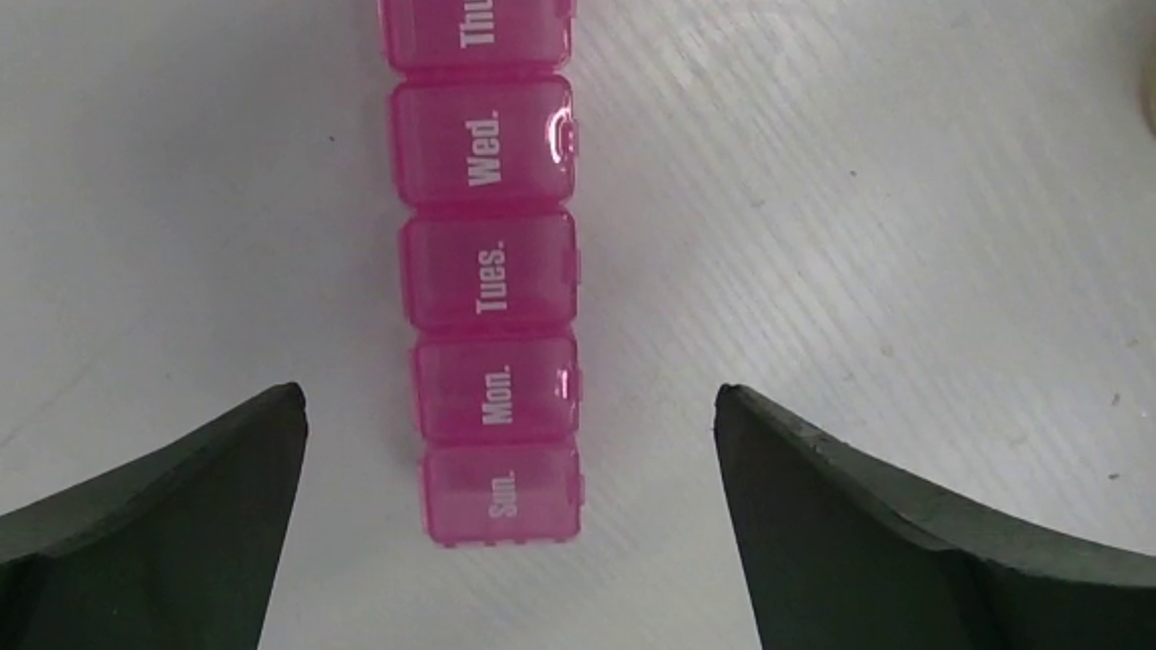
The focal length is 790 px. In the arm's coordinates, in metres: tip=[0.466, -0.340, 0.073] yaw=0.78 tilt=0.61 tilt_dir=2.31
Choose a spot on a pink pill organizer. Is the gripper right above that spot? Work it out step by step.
Pink pill organizer: at (487, 270)
Spot straight below the gripper: (506, 345)
Offset right in the picture: about -0.004 m
Offset up in the picture: about 0.018 m
Picture right, in the arm's axes = (cos(yaw), sin(yaw)) = (cos(0.78), sin(0.78)) = (0.711, 0.703)
Picture up, in the arm's axes = (-sin(yaw), cos(yaw)) = (-0.703, 0.711)
Move = offset right * picture right + offset up * picture up = -0.004 * (0.711, 0.703) + 0.018 * (-0.703, 0.711) = (-0.015, 0.010) m
New position = tip + move = (0.466, -0.340) + (-0.015, 0.010) = (0.451, -0.330) m
Length of the move = sqrt((-0.015)^2 + 0.010^2) = 0.018 m
Lined up (within 0.02 m)? 0.018 < 0.02, so yes
